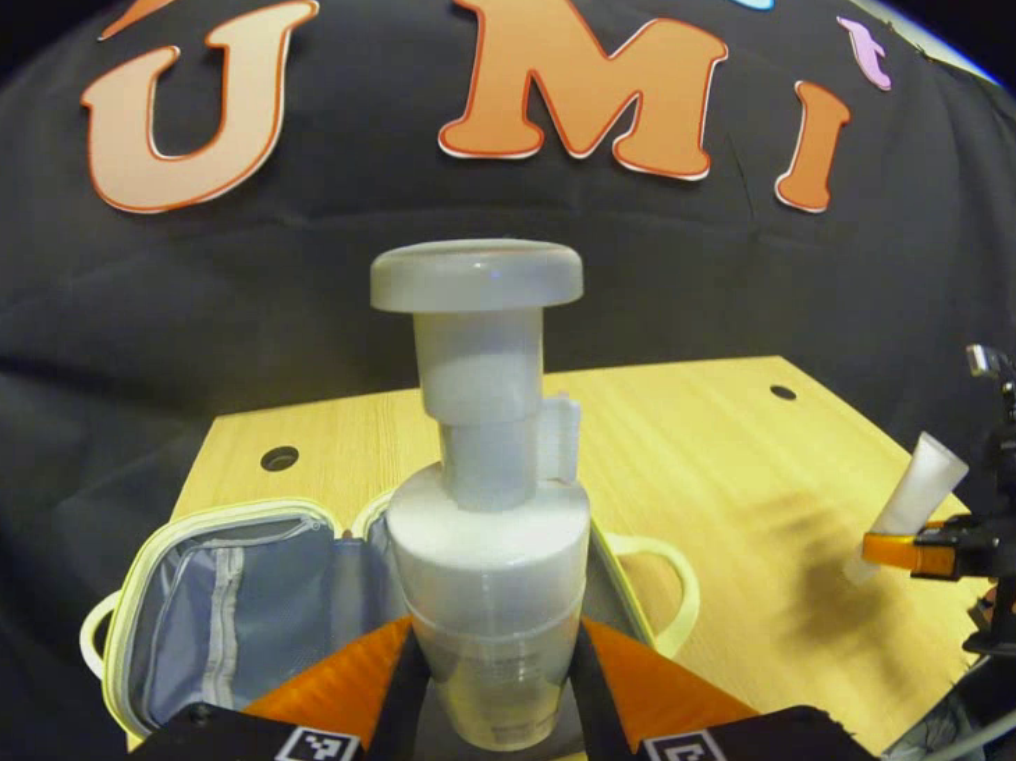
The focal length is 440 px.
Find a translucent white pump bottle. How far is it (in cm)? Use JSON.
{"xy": [486, 518], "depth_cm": 9.0}
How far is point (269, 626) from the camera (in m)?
0.319
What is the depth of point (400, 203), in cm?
46.4
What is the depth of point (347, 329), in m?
0.583
